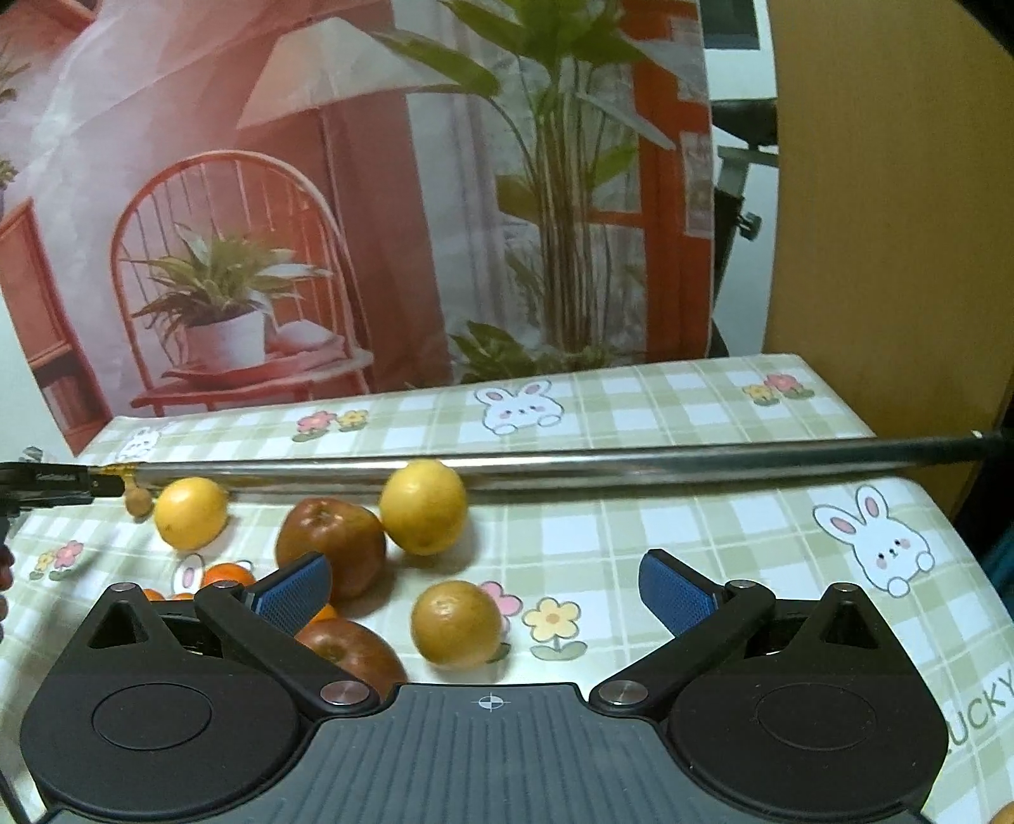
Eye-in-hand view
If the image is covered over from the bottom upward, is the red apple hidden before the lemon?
Yes

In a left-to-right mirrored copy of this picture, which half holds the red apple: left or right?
Right

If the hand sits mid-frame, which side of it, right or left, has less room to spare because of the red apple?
Left

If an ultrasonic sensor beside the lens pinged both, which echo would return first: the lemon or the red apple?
The red apple

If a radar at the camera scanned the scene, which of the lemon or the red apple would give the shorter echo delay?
The red apple

